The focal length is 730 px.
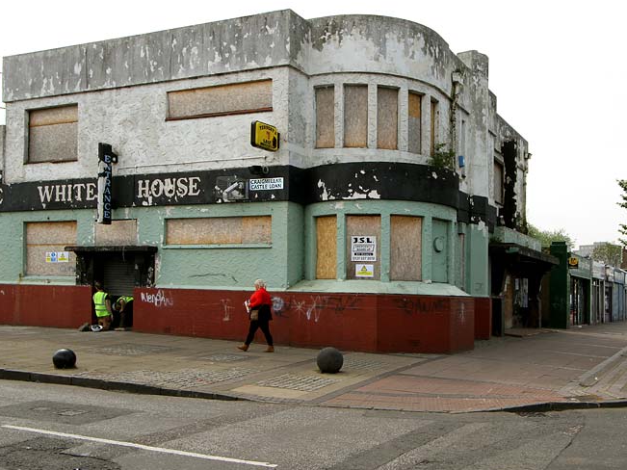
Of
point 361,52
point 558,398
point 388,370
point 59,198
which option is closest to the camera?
point 558,398

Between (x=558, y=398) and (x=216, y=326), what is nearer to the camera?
(x=558, y=398)

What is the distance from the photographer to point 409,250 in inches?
675

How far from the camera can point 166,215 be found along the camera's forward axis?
19255 millimetres

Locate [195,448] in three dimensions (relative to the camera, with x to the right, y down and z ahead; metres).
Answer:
(-1.17, 2.13, 7.45)

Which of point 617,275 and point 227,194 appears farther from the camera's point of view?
point 617,275

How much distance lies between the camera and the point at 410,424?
893 cm

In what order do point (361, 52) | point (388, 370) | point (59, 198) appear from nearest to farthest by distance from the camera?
point (388, 370) < point (361, 52) < point (59, 198)

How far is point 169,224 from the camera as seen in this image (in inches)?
762

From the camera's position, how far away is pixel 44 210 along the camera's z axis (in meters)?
21.2

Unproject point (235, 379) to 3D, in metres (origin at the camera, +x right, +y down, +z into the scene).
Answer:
(-1.27, 2.37, 12.16)

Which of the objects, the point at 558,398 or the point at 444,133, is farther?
the point at 444,133

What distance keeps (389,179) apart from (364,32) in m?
3.67

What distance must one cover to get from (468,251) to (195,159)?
26.7 feet

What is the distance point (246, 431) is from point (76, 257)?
13727mm

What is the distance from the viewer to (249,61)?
1800 cm

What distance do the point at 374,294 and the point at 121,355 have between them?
5.40 meters

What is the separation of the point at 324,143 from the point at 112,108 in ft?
20.5

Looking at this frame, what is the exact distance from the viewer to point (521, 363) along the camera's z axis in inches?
605

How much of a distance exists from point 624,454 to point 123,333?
14.3 m

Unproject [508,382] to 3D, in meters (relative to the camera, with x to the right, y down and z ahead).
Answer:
(3.33, 2.53, 12.40)

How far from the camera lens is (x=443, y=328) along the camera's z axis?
1648 cm

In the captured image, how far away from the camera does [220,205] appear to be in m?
18.3
